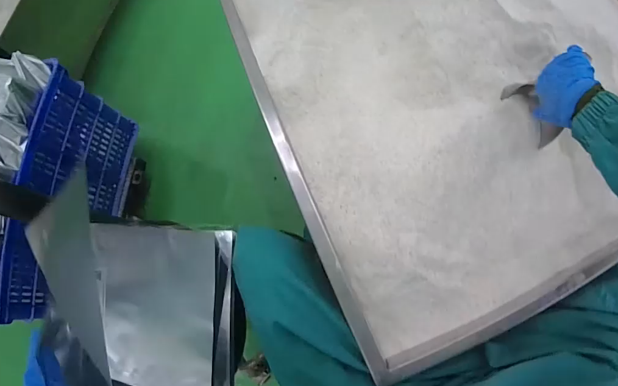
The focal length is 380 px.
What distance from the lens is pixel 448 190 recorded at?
48.7 cm

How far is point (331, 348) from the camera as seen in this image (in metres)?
0.41

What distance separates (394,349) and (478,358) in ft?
0.36

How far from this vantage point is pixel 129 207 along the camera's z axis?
110.8 centimetres

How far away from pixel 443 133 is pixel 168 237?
41.4 cm

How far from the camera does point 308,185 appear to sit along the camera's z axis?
0.47 metres

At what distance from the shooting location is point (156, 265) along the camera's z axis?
49.9 cm

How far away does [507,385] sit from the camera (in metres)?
0.31

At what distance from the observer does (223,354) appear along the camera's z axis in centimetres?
48.4

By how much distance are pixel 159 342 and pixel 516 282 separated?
514mm

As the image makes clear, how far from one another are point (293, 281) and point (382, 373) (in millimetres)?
153

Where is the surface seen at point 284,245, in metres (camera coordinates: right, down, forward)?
(-0.032, 0.066, 0.467)

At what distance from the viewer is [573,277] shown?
0.37 meters

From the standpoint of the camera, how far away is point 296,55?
53.7 cm

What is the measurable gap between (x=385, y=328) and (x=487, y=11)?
0.49m

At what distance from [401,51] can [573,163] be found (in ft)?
1.10

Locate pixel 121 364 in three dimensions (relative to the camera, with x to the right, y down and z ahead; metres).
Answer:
(-0.293, 0.249, 0.476)

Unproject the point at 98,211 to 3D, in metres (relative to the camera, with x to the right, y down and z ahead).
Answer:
(-0.583, 0.038, 0.916)
